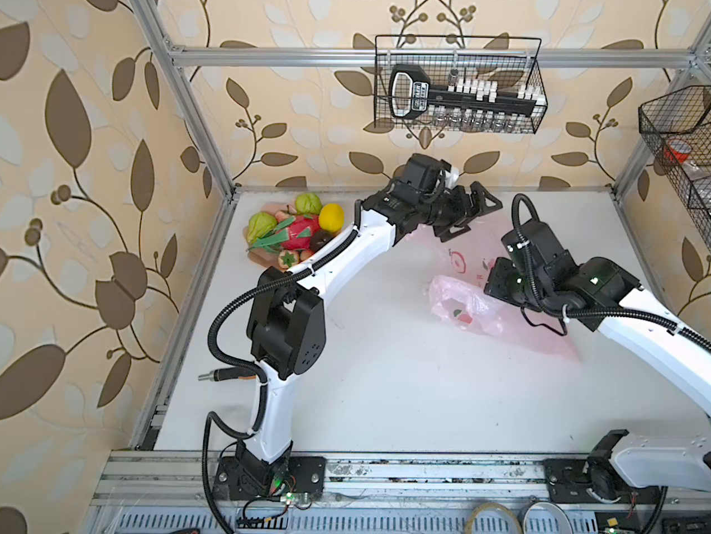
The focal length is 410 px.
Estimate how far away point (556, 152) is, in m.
1.16
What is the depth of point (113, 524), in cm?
71.6
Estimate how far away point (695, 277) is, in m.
0.96
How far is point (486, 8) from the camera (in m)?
0.86
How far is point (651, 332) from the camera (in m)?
0.46
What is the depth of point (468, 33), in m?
0.91
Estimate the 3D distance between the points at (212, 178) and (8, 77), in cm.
63.0
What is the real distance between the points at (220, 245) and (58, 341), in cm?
48.6
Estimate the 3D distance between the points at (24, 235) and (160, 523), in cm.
53.5
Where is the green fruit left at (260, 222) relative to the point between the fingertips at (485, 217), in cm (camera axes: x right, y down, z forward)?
-52.4, 0.6, 20.3
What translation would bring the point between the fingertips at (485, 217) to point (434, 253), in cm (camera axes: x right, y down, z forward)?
-9.0, 8.0, 15.7
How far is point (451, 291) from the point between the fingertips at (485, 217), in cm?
20.7
